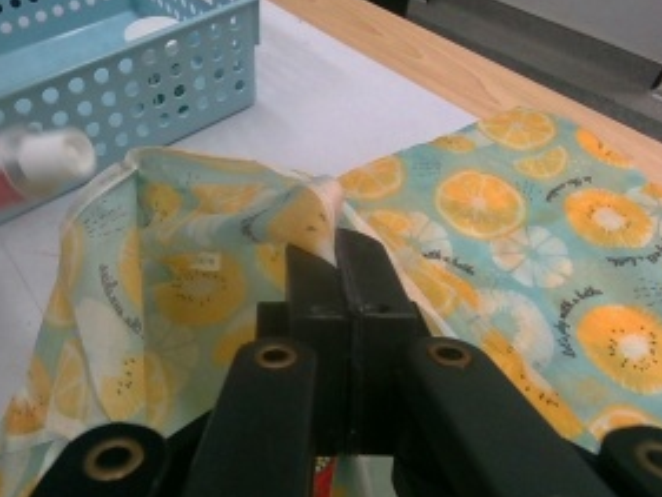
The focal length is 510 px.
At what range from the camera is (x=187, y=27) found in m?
0.286

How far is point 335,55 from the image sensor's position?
1.360 feet

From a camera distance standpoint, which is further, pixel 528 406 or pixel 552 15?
pixel 552 15

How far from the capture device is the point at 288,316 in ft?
0.287

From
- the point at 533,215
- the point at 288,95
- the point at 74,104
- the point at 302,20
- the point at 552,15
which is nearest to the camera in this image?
the point at 74,104

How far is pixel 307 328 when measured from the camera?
8.4 cm

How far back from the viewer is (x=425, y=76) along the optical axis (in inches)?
17.16

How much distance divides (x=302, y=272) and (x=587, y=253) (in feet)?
0.761

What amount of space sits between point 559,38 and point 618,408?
165.7 cm

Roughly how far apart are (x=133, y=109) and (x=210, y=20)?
0.071m

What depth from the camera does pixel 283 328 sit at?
92 mm

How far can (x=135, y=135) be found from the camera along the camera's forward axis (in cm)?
31.3

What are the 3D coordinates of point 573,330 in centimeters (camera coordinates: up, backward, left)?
(-4.0, -26.2, -11.8)

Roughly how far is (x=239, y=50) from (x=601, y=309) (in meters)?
0.256

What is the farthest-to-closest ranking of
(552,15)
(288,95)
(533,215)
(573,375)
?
(552,15) → (288,95) → (533,215) → (573,375)

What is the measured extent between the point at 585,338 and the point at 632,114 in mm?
1431

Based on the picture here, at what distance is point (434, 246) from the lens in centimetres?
29.1

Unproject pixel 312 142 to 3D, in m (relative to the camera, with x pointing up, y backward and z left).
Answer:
(0.072, -0.346, 0.013)

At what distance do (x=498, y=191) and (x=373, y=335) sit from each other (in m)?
0.254

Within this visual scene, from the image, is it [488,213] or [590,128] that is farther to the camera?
[590,128]

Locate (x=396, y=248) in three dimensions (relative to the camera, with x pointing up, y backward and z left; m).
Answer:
(0.000, -0.290, -0.036)

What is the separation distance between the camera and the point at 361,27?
487 millimetres

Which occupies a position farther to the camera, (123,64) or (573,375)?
(123,64)
